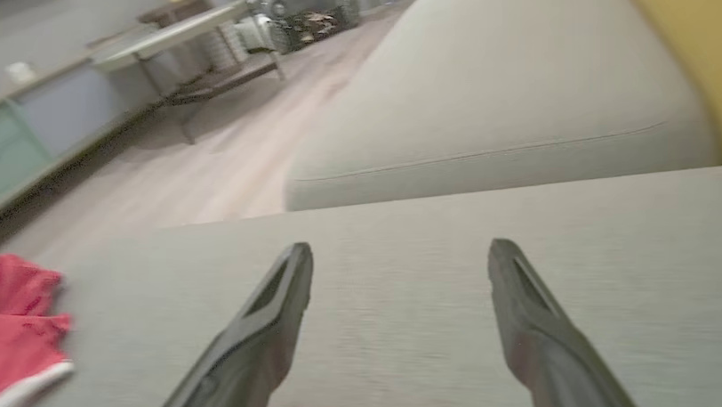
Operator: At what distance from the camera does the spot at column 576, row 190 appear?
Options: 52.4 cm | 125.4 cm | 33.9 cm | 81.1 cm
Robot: 33.9 cm
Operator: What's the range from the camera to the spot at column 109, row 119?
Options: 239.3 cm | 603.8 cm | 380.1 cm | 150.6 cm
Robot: 239.3 cm
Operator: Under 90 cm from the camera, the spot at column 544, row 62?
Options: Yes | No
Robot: Yes
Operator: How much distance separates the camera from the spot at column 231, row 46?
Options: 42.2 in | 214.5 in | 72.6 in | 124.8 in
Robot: 124.8 in
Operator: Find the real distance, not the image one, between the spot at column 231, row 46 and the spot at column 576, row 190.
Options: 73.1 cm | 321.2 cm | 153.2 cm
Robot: 321.2 cm
